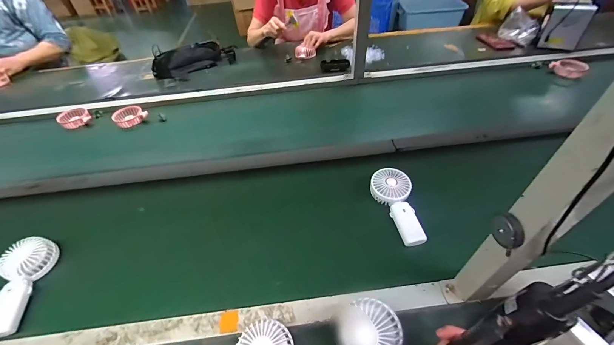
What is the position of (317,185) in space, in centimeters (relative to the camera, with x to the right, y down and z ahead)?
(2.7, 3.6, 75.5)

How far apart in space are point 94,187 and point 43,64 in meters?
0.98

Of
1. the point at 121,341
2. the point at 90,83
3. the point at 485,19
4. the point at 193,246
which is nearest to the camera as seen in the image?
the point at 121,341

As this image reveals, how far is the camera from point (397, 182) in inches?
24.14

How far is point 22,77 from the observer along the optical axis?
44.15 inches

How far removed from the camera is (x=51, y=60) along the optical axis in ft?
4.09

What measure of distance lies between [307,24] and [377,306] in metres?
1.22

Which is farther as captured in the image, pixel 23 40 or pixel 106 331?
pixel 23 40

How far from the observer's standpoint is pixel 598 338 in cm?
29.9

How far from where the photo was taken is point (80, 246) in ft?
2.00

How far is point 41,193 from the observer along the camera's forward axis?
2.180ft

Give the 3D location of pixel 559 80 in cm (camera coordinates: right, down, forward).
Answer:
(80.9, -29.4, 88.2)

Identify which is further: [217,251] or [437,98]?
[437,98]

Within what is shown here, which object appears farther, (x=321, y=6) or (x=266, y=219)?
(x=321, y=6)

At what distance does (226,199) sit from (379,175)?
427mm

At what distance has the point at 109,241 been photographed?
64.6cm

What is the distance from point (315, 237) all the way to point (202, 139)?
421 millimetres

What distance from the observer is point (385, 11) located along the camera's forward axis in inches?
89.00

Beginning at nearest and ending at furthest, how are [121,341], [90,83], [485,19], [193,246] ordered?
1. [121,341]
2. [193,246]
3. [90,83]
4. [485,19]

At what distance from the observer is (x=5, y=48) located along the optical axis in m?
1.16

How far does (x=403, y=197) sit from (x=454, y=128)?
2.401ft

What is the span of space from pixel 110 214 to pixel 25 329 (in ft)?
0.81

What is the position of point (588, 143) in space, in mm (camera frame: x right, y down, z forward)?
(233, -24, 228)
